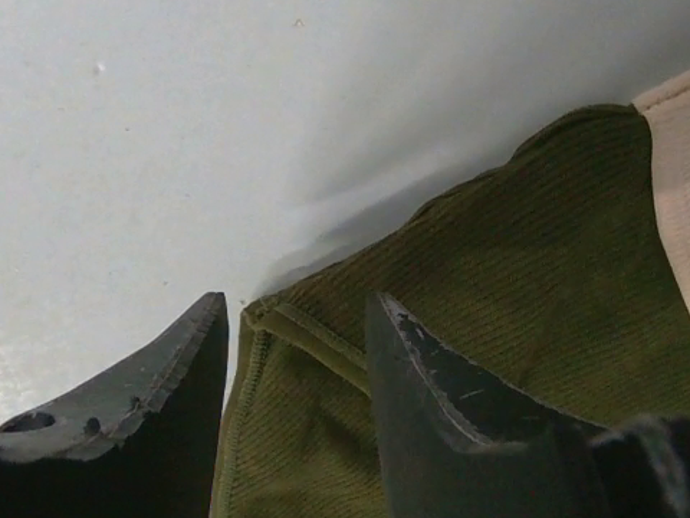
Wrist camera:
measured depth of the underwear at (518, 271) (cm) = 16.8
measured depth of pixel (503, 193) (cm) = 16.0
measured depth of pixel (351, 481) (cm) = 18.9
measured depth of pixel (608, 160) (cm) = 15.9
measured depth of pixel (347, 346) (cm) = 17.2
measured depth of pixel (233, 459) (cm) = 18.7
